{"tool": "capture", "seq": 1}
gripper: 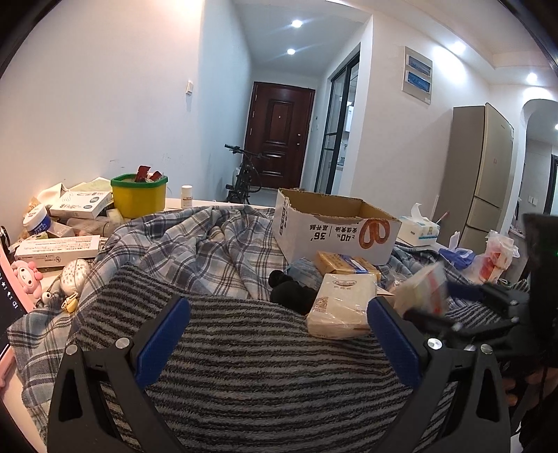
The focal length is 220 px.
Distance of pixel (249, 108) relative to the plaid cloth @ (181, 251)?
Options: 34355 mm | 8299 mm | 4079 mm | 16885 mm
4079 mm
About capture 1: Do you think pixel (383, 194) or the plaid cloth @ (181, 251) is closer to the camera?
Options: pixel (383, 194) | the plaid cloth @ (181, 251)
the plaid cloth @ (181, 251)
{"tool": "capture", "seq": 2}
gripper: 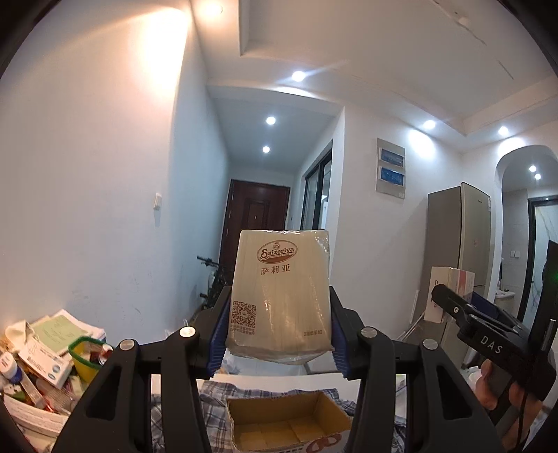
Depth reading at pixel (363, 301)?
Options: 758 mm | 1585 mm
1585 mm
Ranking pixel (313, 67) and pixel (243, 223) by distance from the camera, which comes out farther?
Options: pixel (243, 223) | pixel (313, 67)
pixel (243, 223)
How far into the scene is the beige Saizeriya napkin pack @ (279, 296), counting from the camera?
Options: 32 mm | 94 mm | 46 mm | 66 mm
94 mm
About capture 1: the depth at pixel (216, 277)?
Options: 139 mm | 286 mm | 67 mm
286 mm
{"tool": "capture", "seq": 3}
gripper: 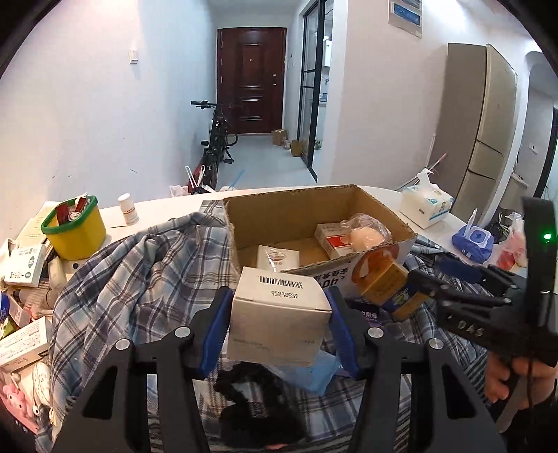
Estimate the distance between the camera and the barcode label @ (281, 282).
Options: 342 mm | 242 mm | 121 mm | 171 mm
121 mm
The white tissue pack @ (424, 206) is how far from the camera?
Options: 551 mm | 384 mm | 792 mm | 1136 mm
384 mm
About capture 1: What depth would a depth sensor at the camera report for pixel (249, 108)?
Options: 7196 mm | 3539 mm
3539 mm
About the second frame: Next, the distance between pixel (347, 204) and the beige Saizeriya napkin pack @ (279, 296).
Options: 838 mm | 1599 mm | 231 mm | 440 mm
1599 mm
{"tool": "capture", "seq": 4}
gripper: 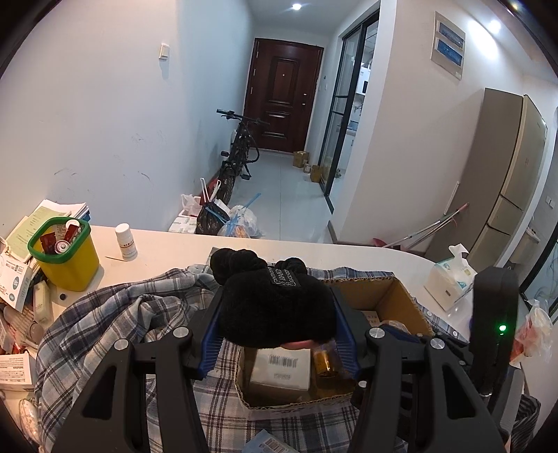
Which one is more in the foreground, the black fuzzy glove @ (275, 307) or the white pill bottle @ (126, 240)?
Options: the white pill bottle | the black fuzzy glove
the black fuzzy glove
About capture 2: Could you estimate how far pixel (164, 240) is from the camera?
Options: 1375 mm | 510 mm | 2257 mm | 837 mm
1375 mm
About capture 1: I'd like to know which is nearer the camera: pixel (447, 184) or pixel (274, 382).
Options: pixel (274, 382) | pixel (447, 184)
pixel (274, 382)
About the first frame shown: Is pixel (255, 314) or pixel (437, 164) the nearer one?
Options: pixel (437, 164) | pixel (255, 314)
pixel (255, 314)
